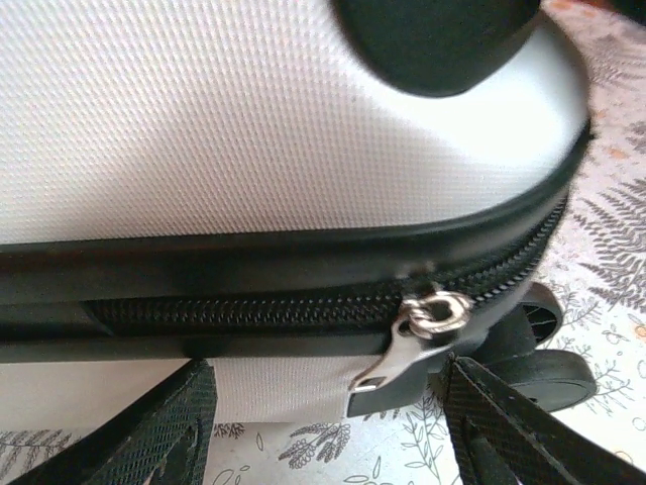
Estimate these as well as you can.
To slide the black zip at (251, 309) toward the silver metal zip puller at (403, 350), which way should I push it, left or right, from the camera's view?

Right.

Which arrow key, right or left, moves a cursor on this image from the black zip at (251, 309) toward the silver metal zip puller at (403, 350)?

Right.

